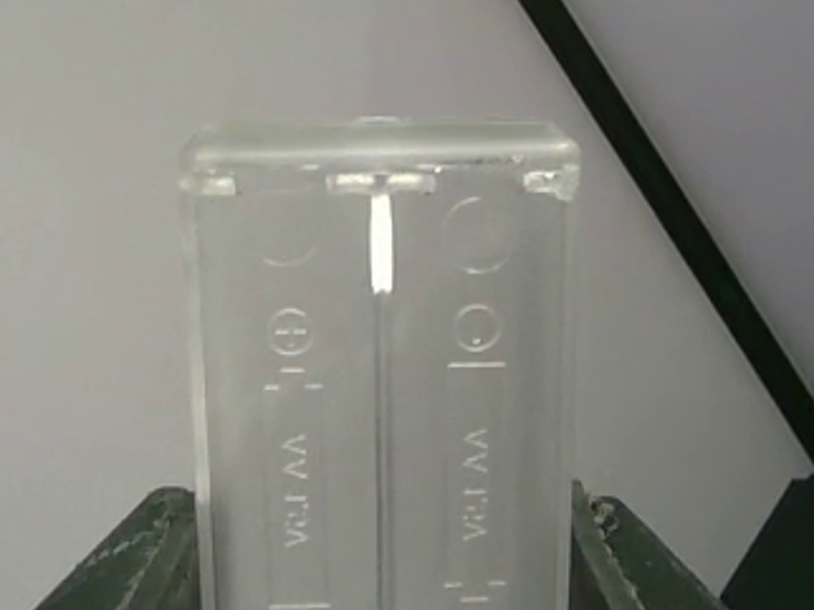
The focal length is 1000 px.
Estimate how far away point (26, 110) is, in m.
0.772
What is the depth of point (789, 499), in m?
1.114
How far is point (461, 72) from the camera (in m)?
1.016
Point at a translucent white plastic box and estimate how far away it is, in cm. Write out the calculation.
Pixel: (377, 259)
Edges: (198, 461), (567, 461)
Size in the image = 567 - 198 = 369 px
Real size ≈ 3.1 cm
Depth = focal length × real size / size in the image = 1000 × 3.1 / 369 = 8.4 cm
